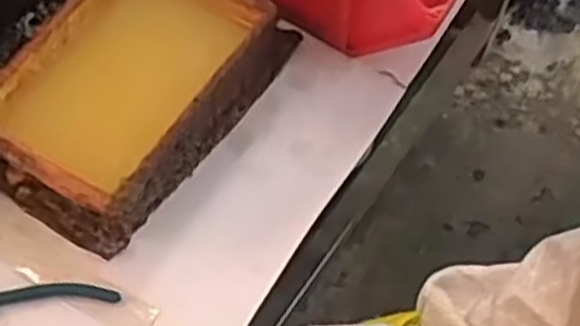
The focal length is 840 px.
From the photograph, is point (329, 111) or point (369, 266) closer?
point (329, 111)

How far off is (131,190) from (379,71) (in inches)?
8.92

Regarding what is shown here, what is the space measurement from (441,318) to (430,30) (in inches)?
8.00

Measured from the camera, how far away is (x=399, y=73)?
661 mm

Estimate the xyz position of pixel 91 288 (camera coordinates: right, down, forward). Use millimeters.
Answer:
(-138, 88, 585)

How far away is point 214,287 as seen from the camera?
0.58 metres

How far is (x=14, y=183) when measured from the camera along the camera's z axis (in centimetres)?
61.8

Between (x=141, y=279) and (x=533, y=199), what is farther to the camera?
(x=533, y=199)

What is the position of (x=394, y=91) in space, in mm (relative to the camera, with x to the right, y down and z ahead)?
(82, -55, 657)

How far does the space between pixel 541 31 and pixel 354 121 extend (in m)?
1.15

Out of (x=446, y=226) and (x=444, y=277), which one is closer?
(x=444, y=277)

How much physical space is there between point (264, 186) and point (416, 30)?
15.7cm

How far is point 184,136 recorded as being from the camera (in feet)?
1.92

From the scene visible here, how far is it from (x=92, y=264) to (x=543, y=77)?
123.4 centimetres

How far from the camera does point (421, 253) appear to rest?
1.45 m

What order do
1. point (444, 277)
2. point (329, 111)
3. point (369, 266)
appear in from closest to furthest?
point (444, 277) < point (329, 111) < point (369, 266)

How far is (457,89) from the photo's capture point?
1608mm

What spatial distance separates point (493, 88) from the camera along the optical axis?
5.283 ft

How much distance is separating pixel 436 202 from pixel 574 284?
100.3cm

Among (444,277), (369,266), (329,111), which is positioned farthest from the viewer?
(369,266)

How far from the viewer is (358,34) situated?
65.5 centimetres

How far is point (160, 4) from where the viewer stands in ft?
2.12

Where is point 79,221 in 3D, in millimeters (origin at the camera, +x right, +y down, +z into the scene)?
(-150, 42, 605)
